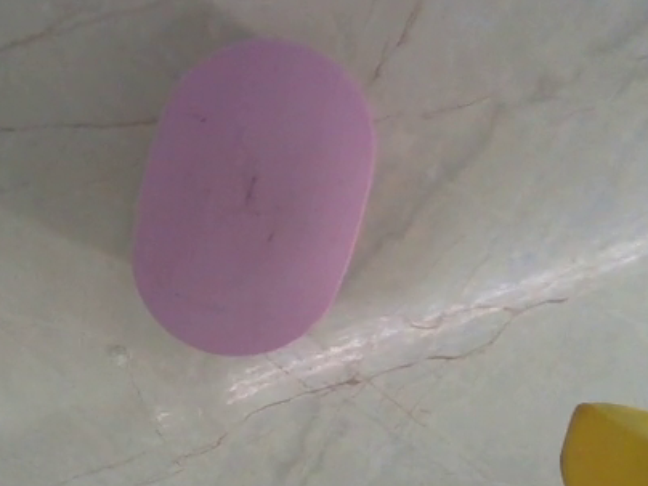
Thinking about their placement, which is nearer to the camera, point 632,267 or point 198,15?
point 198,15

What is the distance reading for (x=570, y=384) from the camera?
15.9cm

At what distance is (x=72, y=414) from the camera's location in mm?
145

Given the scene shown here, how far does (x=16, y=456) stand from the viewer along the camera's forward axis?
0.480ft

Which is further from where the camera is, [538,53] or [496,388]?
[496,388]

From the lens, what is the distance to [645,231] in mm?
151

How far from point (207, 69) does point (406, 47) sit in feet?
0.139

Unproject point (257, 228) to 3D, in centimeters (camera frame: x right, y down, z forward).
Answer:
(-1.2, -0.3, 11.5)

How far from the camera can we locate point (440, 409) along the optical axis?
0.157 meters

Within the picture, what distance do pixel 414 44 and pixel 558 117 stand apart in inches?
1.40

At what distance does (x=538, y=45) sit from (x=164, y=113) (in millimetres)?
79

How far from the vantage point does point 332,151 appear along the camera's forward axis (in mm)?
121

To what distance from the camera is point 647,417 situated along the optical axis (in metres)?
0.093

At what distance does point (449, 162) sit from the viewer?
0.460 ft

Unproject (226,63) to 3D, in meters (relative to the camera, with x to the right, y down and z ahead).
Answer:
(-0.019, -0.035, 0.119)

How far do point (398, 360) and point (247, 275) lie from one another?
0.052 metres
